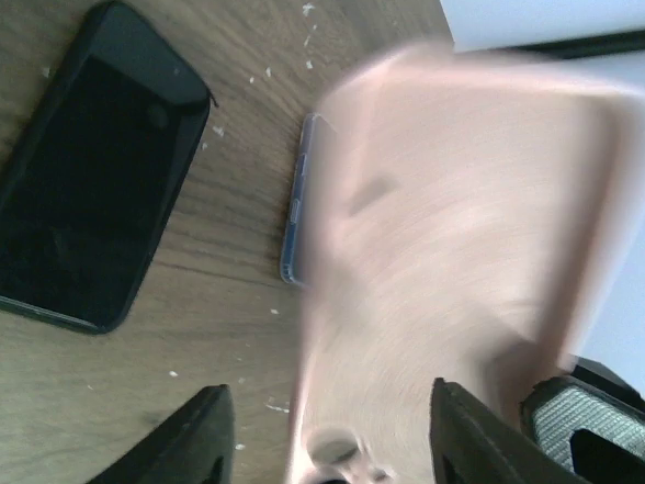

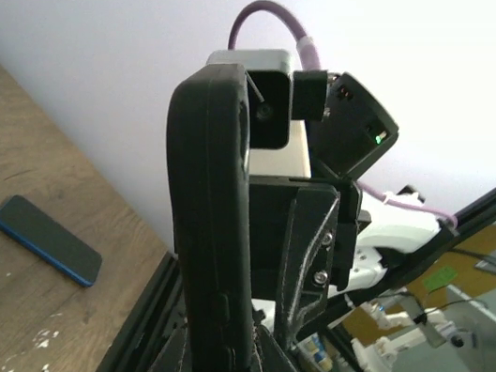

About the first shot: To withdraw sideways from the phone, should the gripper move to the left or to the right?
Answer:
right
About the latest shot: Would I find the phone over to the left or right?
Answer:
left
